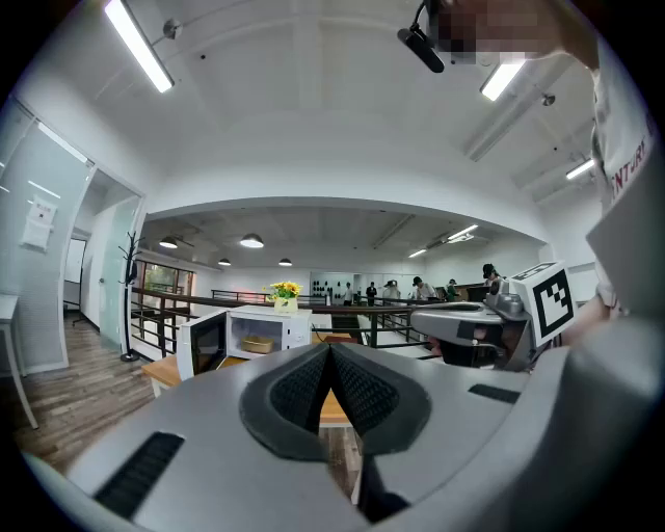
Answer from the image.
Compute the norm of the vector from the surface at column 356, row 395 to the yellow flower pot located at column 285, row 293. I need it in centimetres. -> ~71.1 centimetres
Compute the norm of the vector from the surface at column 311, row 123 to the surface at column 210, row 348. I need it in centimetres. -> ~246.1 centimetres
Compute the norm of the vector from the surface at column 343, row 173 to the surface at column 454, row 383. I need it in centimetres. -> ~185.1 centimetres
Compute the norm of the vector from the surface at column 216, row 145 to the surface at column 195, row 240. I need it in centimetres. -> ~354.8 centimetres
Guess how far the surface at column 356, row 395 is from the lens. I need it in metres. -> Looks like 0.072 metres.
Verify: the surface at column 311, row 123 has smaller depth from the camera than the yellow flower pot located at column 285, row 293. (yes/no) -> no
